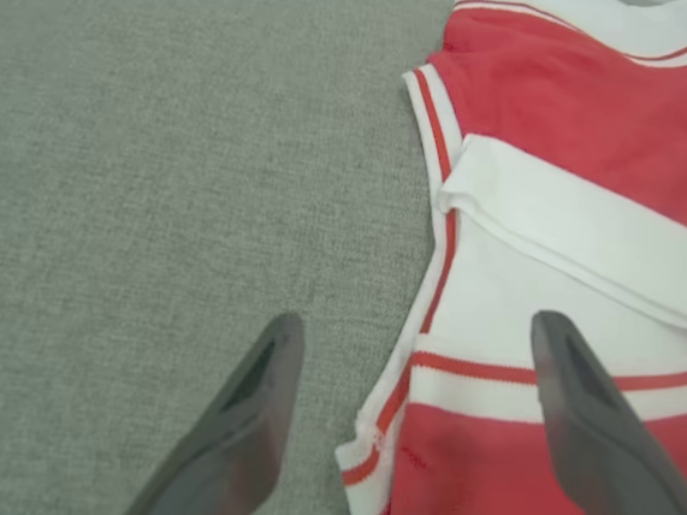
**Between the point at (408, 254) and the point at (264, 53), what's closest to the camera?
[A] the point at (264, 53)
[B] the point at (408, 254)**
B

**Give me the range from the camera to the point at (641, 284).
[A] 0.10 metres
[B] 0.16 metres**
B

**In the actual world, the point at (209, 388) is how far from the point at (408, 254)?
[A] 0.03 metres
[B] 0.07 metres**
B

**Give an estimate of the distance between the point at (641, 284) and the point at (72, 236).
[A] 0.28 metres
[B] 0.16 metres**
B

